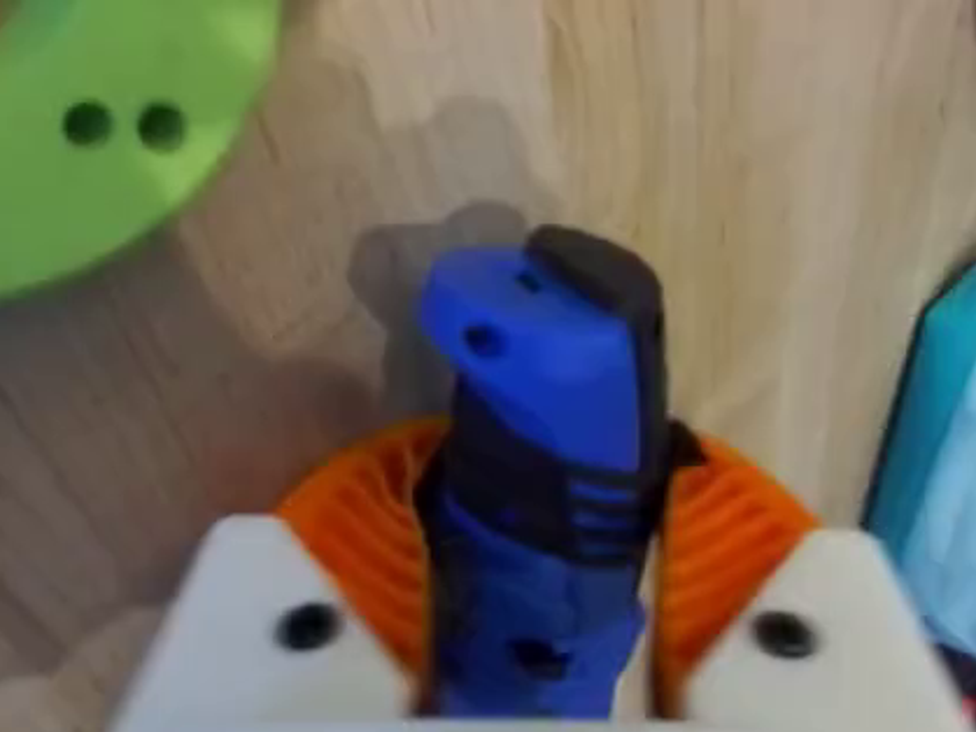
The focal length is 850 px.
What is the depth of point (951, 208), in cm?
34.1
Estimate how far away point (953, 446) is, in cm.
38.2
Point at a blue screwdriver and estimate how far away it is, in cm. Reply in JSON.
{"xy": [539, 397], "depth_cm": 15.4}
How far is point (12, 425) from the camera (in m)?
0.13
